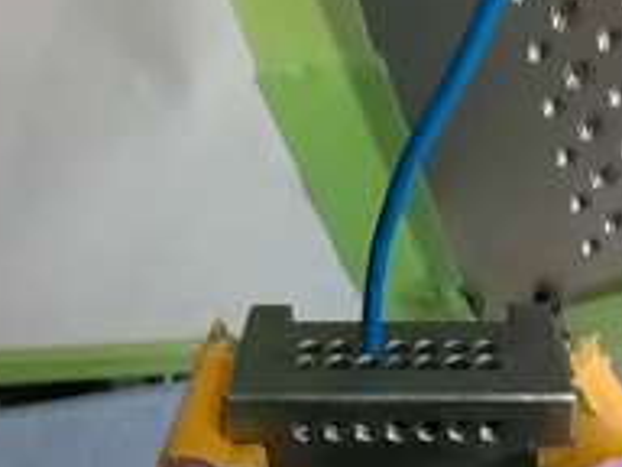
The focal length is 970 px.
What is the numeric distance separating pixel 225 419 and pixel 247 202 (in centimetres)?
23.8

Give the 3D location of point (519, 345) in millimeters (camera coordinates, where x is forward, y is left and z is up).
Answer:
(131, -28, -15)

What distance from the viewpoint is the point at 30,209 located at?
0.41m

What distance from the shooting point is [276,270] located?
0.39 metres

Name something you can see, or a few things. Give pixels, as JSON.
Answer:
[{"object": "blue cable", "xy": [451, 89]}]

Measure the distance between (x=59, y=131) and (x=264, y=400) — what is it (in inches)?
10.43

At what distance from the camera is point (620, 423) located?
0.410 feet

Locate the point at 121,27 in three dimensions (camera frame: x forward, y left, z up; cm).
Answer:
(32.3, 6.1, 6.7)

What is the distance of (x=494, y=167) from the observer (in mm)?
320

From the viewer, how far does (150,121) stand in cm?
34.8

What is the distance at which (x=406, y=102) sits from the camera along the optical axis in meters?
0.31

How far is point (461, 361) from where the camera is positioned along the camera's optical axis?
0.13 m

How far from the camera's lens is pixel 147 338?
44.7cm

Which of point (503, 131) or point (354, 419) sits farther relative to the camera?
point (503, 131)

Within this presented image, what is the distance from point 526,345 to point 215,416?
4.3cm

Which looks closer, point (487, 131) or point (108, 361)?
point (487, 131)

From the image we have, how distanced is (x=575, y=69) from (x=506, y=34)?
0.03 meters

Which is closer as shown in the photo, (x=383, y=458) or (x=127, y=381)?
(x=383, y=458)
